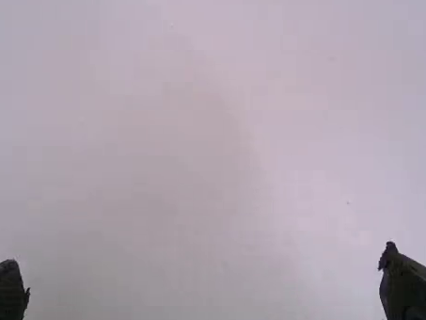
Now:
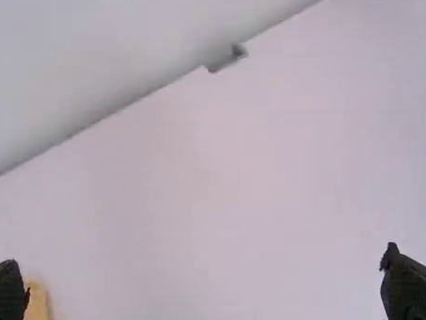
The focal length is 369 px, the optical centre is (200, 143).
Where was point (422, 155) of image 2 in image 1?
out of view
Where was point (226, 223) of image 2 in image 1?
[188, 75]
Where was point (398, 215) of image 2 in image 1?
out of view
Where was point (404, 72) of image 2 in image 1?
out of view
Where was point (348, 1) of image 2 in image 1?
out of view
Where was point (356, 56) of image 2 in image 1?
out of view
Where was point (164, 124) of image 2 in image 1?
out of view
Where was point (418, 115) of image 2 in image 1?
out of view
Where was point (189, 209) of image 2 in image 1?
[106, 46]
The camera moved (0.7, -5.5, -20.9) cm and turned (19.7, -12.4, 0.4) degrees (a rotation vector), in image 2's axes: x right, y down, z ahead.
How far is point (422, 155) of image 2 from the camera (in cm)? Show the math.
In image 1: out of view, so can't triangulate
Depth by eye ≈ 38.1 cm
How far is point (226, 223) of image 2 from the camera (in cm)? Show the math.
In image 1: (188, 75)
Lens distortion: small
Corrected for the turn = (188, 75) rotated by (-19.7, 12.4, -0.4) degrees = (269, 203)
Disparity in x = 269 - 226 = 43 px
Pixels from centre = 269 - 200 = 69 px
Depth = (focal length * move right - pixels from centre * move ahead) / disparity = (369 * 0.7 - 69 * (-20.9)) / 43 = (258.3 - (-1442.1)) / 43 = 1700.4 / 43 = 39.5 cm
